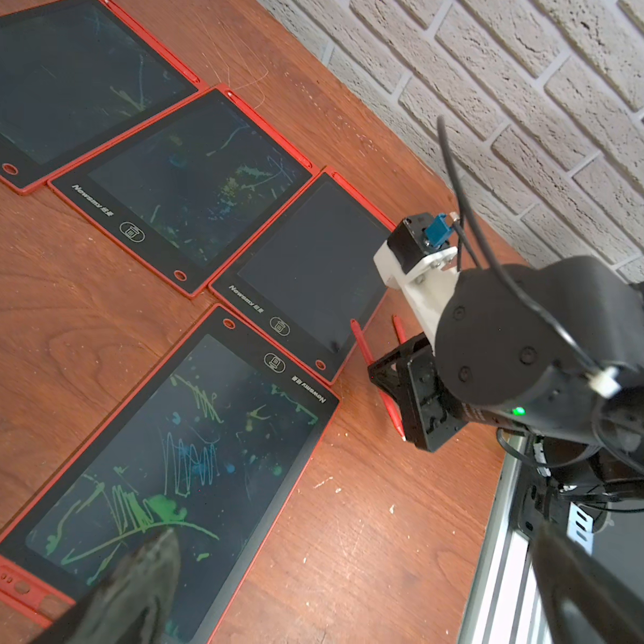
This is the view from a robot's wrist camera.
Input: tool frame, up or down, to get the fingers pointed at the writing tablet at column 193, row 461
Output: down
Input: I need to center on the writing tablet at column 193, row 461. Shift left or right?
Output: left
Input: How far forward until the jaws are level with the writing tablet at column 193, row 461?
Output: 139 mm
